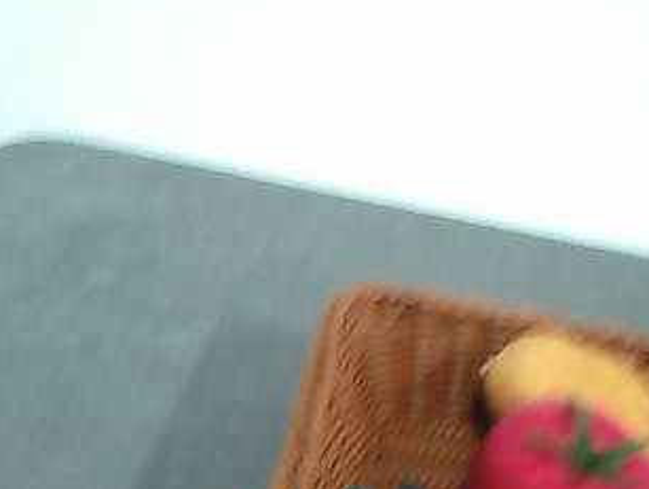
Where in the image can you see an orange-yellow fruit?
[580,384]

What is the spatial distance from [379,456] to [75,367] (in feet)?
0.55

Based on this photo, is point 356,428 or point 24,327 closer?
point 356,428

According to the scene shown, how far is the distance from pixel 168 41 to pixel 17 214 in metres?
0.18

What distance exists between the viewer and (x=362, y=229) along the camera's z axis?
747mm

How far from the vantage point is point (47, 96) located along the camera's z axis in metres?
0.78

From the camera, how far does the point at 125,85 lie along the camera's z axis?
76.8 cm

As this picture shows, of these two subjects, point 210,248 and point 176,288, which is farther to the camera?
point 210,248

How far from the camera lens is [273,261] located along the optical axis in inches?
26.27

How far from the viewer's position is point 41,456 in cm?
43.6

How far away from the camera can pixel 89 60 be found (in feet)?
2.50

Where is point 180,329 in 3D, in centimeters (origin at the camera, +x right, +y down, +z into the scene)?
(-8.3, 4.9, 56.0)

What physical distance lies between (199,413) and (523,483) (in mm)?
188

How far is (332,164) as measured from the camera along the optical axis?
0.78 m

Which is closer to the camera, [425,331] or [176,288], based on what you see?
[425,331]

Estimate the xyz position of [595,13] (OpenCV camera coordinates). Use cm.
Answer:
(20.0, -17.0, 70.6)

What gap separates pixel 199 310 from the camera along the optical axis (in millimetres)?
583

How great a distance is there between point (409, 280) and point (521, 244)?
0.468 feet
